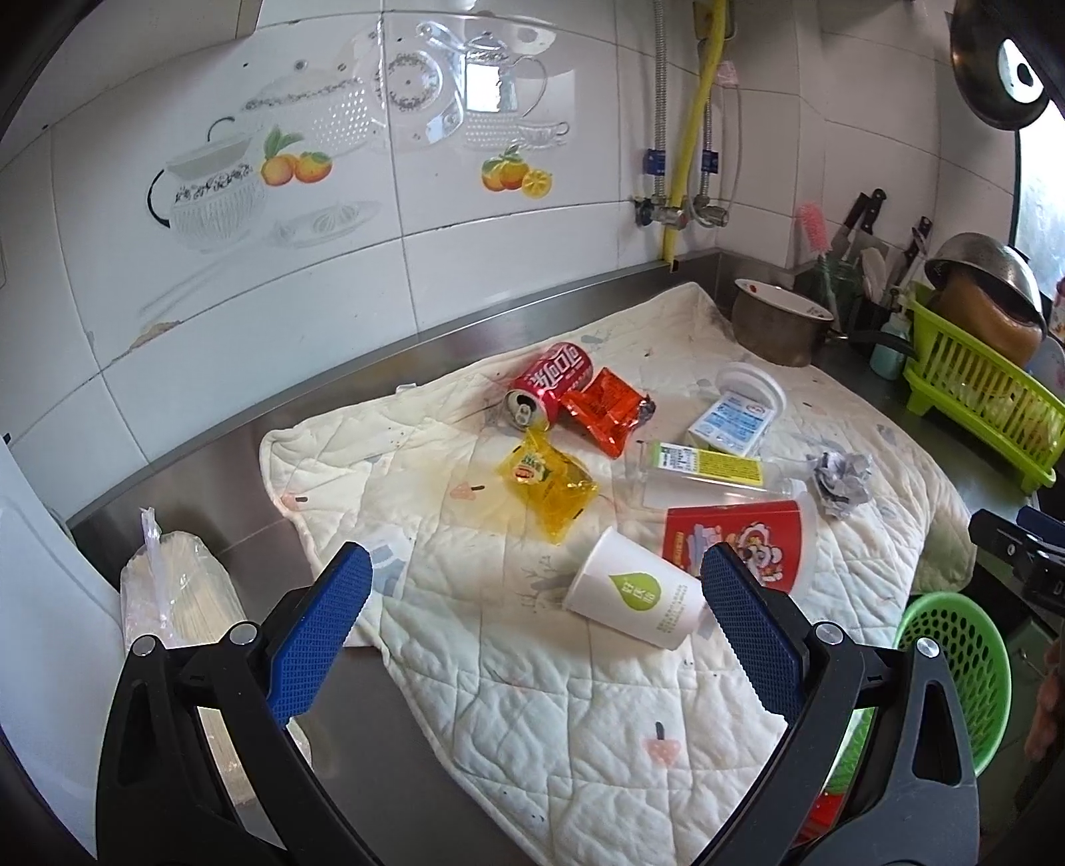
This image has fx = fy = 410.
If you crop this photo from the bottom edge upward, is the red snack wrapper at (x=608, y=407) the last of the two to be cut away, compared with the white paper cup? -> yes
If this photo were flipped upside down, would the red snack wrapper at (x=608, y=407) appear below the white paper cup? -> yes
